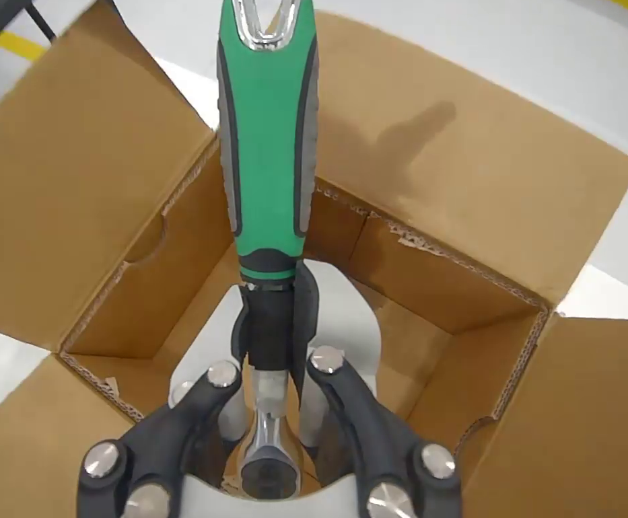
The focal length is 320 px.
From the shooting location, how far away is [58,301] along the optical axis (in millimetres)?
222

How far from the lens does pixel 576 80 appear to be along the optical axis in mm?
1296

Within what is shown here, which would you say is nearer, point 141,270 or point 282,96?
point 282,96

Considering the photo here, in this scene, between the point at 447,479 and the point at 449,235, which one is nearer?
the point at 447,479

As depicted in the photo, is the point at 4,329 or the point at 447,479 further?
the point at 4,329

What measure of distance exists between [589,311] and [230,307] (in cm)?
45.9

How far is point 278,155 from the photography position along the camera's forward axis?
0.309 ft

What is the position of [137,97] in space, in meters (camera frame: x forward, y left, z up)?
(0.228, 0.129, 0.117)

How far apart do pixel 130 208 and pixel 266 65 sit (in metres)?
0.206

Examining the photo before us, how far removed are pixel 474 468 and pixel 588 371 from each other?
0.306ft

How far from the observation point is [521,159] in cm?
23.9

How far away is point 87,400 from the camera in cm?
21.4

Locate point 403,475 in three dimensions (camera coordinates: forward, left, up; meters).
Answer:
(0.061, -0.017, -0.042)

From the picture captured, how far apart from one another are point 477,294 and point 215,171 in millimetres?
257

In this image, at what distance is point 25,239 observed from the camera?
19.9cm

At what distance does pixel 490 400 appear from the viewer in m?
0.236

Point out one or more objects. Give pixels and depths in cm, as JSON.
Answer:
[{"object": "wrench", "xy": [268, 118], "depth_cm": 9.0}]

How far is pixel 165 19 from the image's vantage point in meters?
1.260
